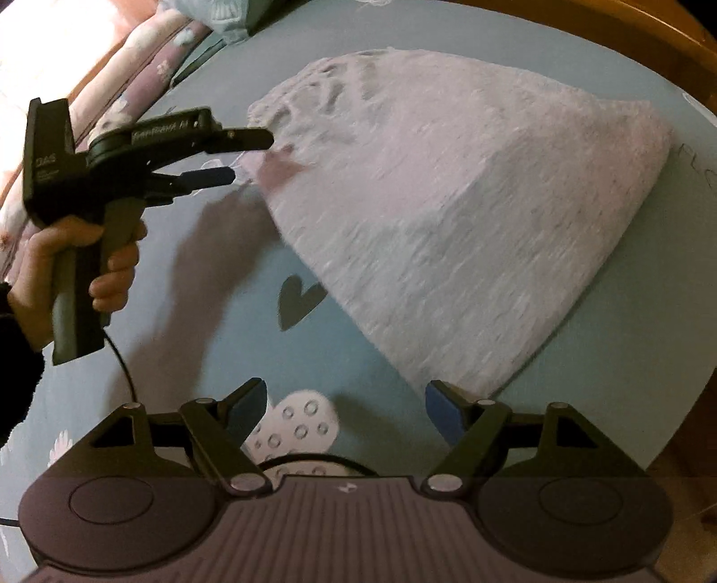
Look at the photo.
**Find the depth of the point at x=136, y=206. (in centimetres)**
Roughly 18.5 cm from the viewpoint.

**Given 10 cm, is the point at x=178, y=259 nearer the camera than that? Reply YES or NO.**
NO

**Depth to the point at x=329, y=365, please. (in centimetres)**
The depth is 17.8 cm.

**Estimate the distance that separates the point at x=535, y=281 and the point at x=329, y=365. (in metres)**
0.115 m or so.

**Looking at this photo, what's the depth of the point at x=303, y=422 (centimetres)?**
I'd estimate 17.1 cm.

